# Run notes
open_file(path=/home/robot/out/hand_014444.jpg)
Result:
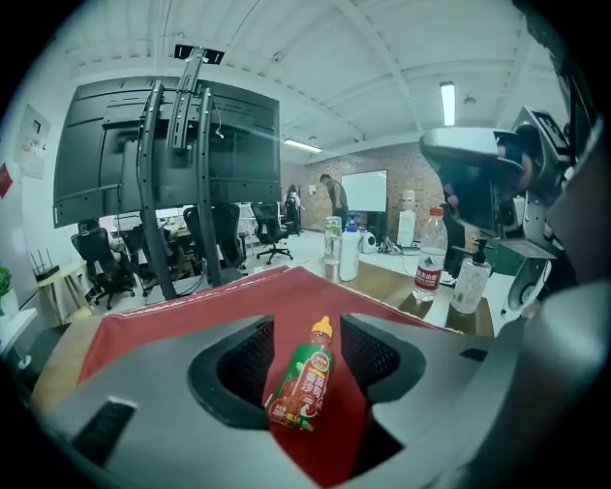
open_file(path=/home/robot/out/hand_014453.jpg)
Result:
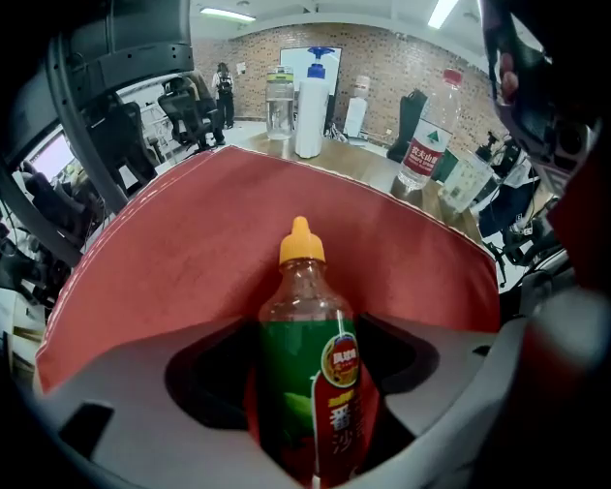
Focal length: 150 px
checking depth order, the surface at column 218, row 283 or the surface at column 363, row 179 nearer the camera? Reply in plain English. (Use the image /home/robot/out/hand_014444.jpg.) Comparing the surface at column 218, row 283 with the surface at column 363, row 179, the nearer to the camera is the surface at column 218, row 283.
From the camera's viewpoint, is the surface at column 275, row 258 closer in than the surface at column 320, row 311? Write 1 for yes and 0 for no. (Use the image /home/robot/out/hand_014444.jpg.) 0
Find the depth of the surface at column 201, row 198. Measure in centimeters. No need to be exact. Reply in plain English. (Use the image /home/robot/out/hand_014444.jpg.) Judging by eye, the surface at column 201, row 198 is 48 cm from the camera.
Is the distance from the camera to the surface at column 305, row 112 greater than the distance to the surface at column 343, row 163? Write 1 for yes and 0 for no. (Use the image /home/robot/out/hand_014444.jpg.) 0
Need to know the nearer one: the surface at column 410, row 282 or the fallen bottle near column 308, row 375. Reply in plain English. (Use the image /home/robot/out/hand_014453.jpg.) Comparing how far the surface at column 410, row 282 and the fallen bottle near column 308, row 375 are from the camera, the nearer is the fallen bottle near column 308, row 375.
